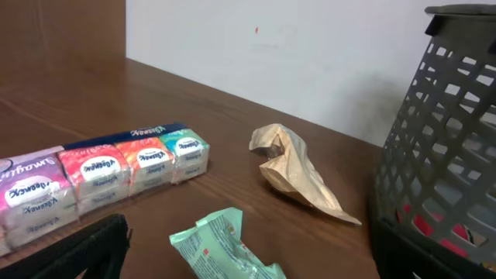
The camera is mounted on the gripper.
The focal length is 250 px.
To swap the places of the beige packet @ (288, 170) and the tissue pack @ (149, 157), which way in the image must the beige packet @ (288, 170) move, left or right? left
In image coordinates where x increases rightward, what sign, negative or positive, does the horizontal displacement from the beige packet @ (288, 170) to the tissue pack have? negative
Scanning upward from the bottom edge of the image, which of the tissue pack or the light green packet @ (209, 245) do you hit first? the light green packet
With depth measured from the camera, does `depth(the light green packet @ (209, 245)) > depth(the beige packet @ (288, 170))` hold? no
